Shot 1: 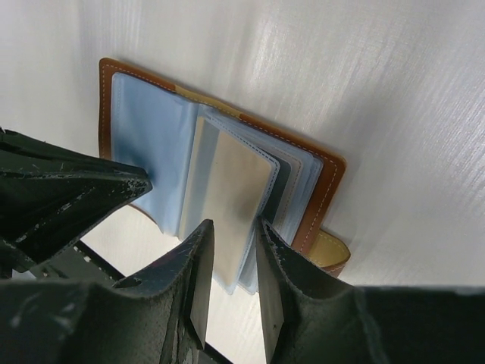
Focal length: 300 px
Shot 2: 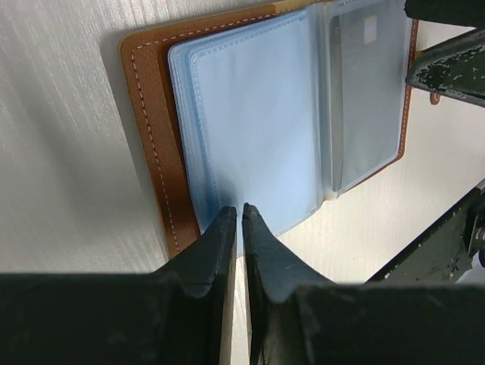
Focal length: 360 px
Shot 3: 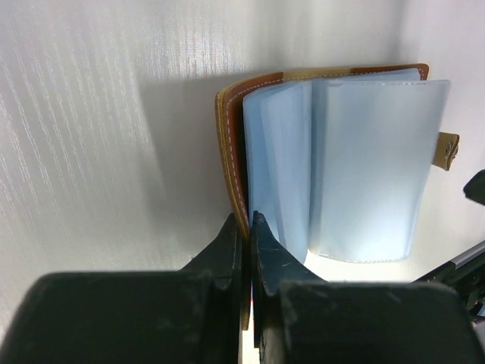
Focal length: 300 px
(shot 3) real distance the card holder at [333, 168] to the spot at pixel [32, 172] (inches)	4.9
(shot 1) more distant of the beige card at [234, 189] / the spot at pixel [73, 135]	spot at pixel [73, 135]
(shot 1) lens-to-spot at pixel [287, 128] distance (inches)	5.7
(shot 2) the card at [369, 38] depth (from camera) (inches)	6.2
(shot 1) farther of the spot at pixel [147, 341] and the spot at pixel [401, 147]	spot at pixel [401, 147]
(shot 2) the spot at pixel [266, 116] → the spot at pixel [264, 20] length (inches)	1.4
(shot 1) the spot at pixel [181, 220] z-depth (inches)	7.8
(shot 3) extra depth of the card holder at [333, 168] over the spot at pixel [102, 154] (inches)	1.4
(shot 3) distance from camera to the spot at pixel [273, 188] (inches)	4.6
